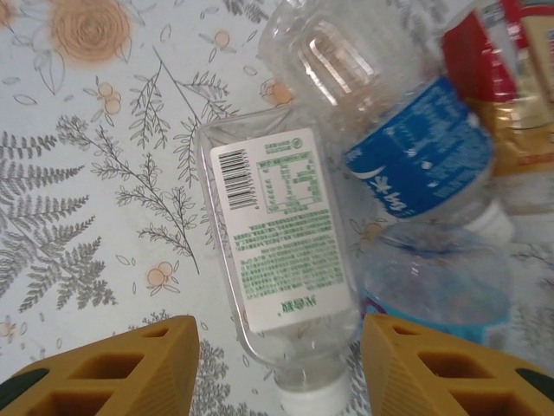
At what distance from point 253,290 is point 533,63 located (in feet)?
0.570

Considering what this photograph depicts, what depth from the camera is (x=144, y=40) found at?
20.5cm

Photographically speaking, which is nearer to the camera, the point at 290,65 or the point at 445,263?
the point at 445,263

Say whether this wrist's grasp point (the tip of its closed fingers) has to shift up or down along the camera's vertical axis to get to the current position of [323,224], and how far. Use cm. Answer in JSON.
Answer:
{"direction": "up", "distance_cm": 2.5}

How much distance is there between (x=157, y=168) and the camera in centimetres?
20.5

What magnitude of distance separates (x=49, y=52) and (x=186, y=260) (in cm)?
14.8

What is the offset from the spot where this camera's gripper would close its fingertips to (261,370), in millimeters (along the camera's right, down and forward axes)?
(-10, 66, 114)

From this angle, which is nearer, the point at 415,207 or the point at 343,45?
the point at 415,207

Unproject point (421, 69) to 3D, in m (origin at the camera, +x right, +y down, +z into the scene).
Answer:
(0.093, -0.088, 0.218)

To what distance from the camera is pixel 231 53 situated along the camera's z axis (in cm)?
20.9

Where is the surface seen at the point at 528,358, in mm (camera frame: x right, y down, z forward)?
(163, 98, 220)

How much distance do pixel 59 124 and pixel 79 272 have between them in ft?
0.291

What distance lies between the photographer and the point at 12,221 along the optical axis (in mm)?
198

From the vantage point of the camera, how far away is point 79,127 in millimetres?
201

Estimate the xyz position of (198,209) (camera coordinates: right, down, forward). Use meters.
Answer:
(-0.048, 0.001, 0.206)

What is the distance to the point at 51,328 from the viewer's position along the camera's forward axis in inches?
7.82

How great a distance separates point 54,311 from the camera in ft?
0.652

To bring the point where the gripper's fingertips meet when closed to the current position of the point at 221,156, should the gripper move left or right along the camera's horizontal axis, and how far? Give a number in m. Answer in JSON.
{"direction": "left", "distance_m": 0.028}

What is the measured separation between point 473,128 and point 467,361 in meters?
0.122

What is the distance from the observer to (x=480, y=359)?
67mm

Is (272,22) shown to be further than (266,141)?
Yes

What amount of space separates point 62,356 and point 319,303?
0.390 ft

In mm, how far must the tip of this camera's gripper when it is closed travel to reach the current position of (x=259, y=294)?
75

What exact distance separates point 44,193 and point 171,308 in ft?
0.331

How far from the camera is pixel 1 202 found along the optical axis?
0.197 meters
